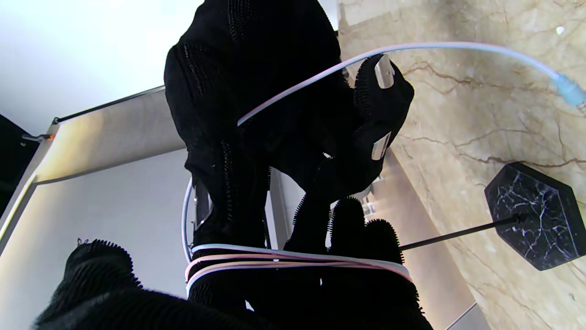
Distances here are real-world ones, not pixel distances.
<question>Find the distance between the spot at (552, 77) and the spot at (99, 99).</question>
<answer>Roughly 2.17 metres.</answer>
<question>The spot at (67, 45) and the spot at (147, 196): which one is nearer to the camera?</question>
<answer>The spot at (147, 196).</answer>
<question>From where the camera sits, does the spot at (137, 29) lie nearer than the spot at (552, 77)? Yes or no?</question>
<answer>No.</answer>
